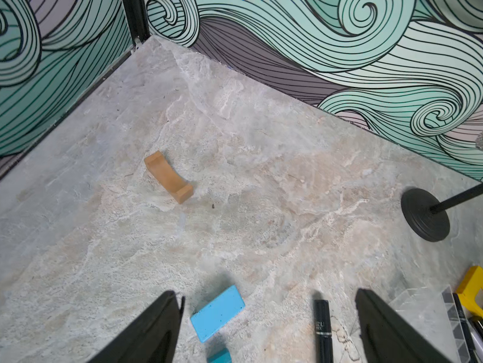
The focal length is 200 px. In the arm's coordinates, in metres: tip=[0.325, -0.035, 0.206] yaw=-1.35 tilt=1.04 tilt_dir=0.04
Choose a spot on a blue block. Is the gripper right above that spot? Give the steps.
Blue block: pixel (208, 320)
Spot straight below the gripper: (225, 309)
Error right in the picture: about -0.019 m
Error up in the picture: about -0.010 m
Picture right, in the arm's axes = (cos(yaw), sin(yaw)) = (cos(-1.35), sin(-1.35)) = (0.219, -0.976)
Picture up, in the arm's axes = (-sin(yaw), cos(yaw)) = (0.976, 0.219)
Move = error right * picture right + error up * picture up = -0.019 * (0.219, -0.976) + (-0.010) * (0.976, 0.219) = (-0.014, 0.016) m
Target = tip + move = (0.325, -0.035) + (-0.014, 0.016) = (0.311, -0.019) m
Length of the move = sqrt((-0.014)^2 + 0.016^2) = 0.021 m
Lined up (within 0.02 m)? 0.021 >= 0.02, so no
